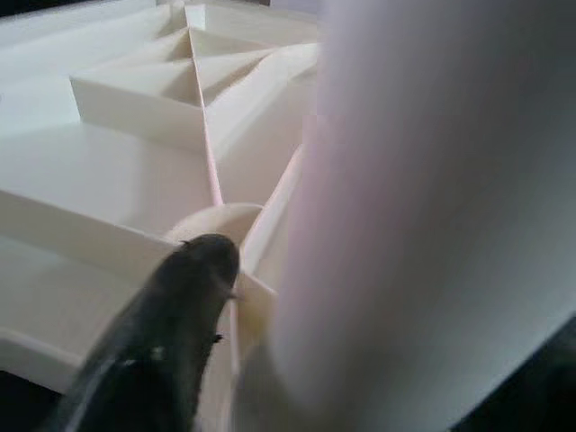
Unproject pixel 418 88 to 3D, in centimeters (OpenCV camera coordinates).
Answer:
(2.2, -2.1, 6.1)

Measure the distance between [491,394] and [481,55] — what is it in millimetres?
54

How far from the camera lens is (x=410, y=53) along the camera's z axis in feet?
0.192

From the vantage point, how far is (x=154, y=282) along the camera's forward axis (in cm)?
7.1

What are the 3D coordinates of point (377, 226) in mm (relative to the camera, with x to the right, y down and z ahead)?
(17, 3, 70)

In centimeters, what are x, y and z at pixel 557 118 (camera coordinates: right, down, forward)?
(3.9, -1.3, 5.2)

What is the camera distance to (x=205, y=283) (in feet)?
0.241

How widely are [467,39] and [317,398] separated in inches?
2.53

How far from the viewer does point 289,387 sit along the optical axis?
0.217 ft

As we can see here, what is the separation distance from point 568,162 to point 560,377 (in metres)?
0.032

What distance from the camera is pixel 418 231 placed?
6.4 cm

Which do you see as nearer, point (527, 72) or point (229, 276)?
point (527, 72)

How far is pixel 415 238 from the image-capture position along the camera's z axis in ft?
0.212

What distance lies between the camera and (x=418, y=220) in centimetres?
6.5

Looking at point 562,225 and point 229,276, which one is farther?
point 229,276

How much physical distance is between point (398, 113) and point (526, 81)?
0.063ft

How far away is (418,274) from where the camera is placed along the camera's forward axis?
0.064m

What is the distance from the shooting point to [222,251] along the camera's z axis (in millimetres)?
78
